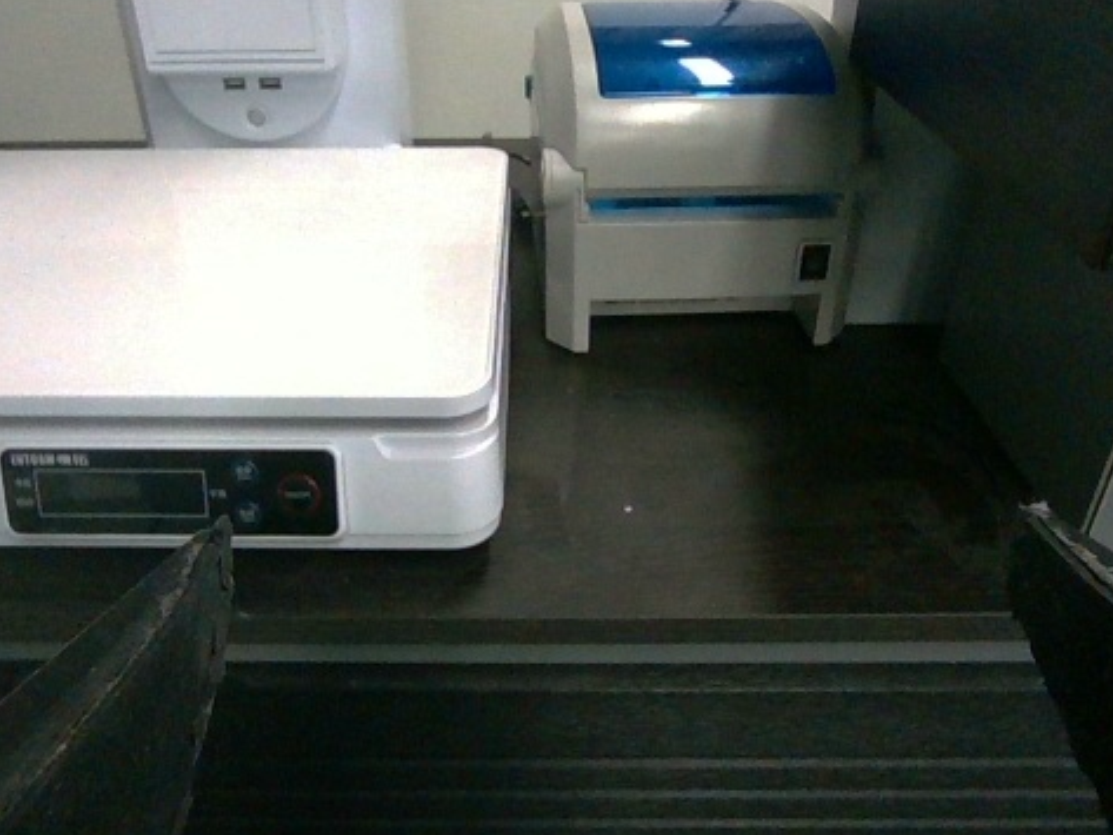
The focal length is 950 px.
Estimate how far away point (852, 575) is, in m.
0.40
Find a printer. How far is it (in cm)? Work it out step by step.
Pixel: (700, 125)
Endpoints: (542, 178), (860, 169)
Span in the image = √((860 − 542)² + (178 − 169)²) = 318 px
Real span ≈ 16.8 cm
Depth = focal length × real span ÷ span in the image = 950 × 16.8 ÷ 318 = 50.2 cm
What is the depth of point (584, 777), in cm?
41.6
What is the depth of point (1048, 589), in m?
0.09
